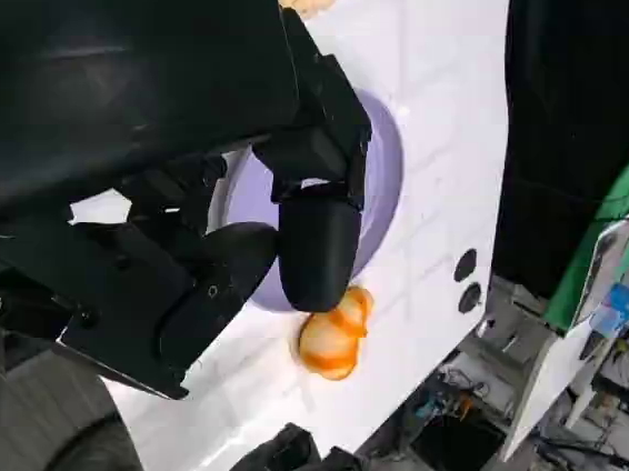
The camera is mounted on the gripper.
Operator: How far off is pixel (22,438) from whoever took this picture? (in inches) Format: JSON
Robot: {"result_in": 41.4}
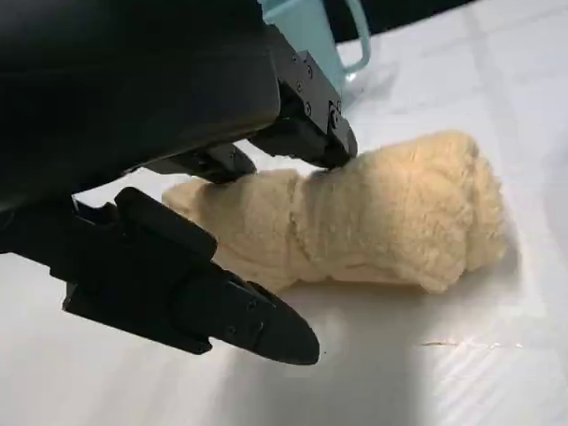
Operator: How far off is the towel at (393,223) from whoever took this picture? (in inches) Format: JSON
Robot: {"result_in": 5.3}
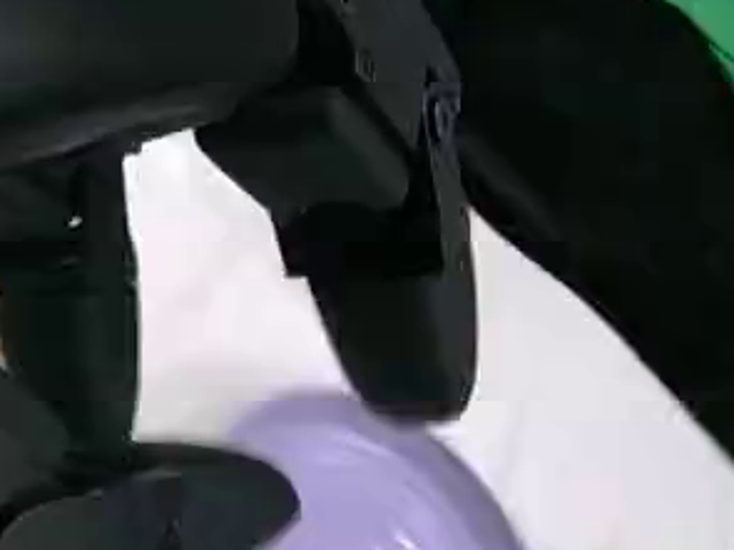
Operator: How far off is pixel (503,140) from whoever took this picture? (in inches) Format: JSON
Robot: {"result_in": 36.2}
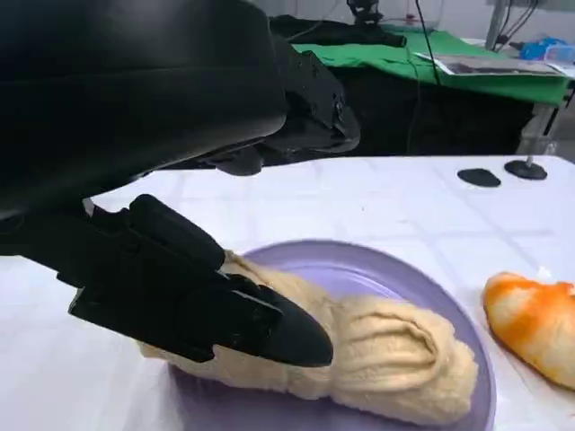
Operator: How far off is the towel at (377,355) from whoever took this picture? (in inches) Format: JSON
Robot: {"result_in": 7.0}
